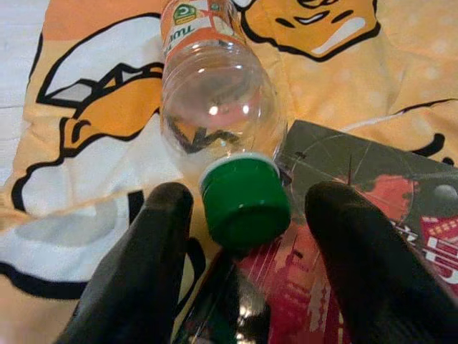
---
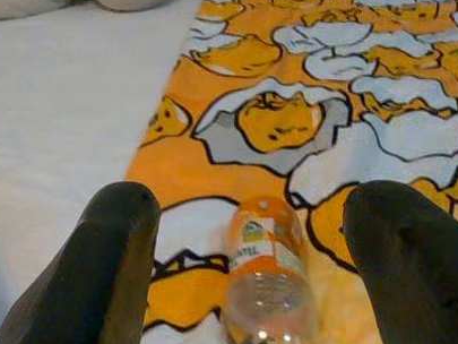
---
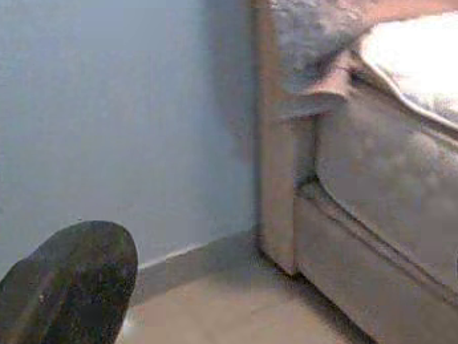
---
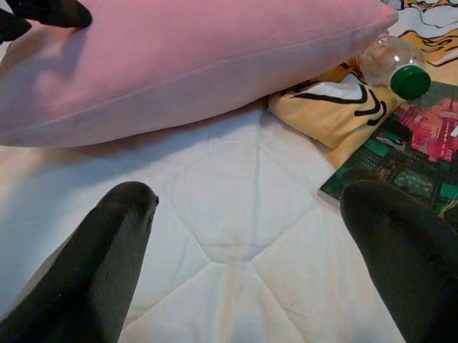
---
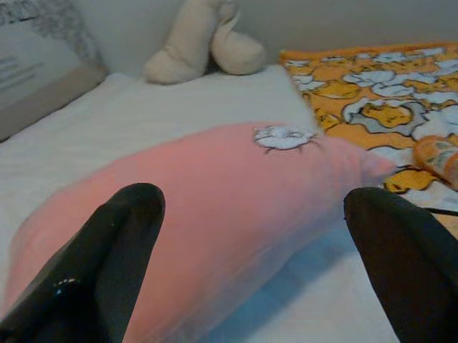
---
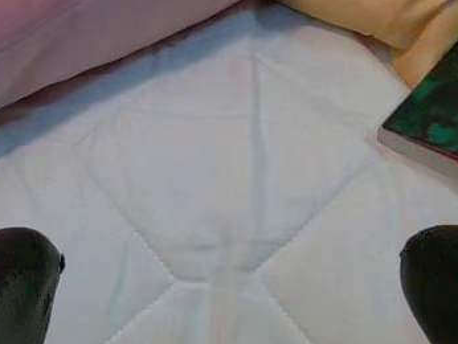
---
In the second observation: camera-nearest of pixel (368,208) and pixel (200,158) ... pixel (368,208)
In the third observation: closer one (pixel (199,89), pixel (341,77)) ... pixel (341,77)
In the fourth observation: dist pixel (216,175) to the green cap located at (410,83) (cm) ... 21
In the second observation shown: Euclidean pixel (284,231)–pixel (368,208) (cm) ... 24
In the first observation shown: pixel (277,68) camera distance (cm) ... 20
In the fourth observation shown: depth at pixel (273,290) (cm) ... 23
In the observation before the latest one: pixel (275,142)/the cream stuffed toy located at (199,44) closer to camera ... pixel (275,142)
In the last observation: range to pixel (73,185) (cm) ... 26
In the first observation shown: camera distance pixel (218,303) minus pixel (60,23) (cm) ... -16
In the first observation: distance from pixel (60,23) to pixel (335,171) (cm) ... 28
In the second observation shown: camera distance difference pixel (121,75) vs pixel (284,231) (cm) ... 38
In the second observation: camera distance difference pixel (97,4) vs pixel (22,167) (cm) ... 49
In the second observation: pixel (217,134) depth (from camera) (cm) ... 53
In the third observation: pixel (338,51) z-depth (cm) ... 92
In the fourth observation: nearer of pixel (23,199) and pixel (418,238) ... pixel (418,238)
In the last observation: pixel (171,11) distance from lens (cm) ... 31
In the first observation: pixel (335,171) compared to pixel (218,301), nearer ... pixel (218,301)
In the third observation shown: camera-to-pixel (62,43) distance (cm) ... 92
